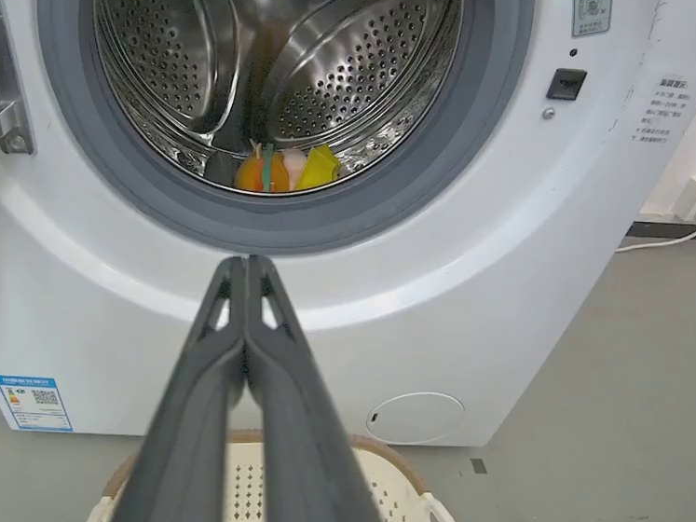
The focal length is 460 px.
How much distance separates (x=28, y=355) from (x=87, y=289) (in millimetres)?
127

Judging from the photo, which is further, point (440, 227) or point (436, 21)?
point (436, 21)

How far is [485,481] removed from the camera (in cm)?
63.3

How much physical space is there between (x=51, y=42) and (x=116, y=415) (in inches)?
16.45

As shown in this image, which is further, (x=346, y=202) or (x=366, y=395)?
(x=366, y=395)

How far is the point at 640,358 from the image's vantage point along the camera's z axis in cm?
86.6

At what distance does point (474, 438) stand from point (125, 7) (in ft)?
2.476

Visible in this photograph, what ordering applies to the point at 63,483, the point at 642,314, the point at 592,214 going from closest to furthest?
the point at 592,214
the point at 63,483
the point at 642,314

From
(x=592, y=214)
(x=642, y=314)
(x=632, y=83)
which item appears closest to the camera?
(x=632, y=83)

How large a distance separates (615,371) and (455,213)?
581 mm

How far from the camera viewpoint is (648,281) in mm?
1041

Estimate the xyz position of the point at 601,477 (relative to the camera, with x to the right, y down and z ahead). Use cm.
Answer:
(32.9, 28.6, 67.3)

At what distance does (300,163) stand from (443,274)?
0.236m

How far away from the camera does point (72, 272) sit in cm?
37.0

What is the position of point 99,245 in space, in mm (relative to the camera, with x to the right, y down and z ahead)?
(-226, -13, 379)

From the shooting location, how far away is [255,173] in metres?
0.535

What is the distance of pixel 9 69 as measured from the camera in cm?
27.5

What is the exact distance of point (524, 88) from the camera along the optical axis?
1.169 feet

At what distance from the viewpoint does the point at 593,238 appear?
0.428 metres

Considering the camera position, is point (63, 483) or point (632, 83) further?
point (63, 483)

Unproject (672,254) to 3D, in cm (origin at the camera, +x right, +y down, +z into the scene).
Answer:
(70.8, -1.7, 114.0)

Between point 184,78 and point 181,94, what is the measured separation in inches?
1.00

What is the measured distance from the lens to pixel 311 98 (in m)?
0.721
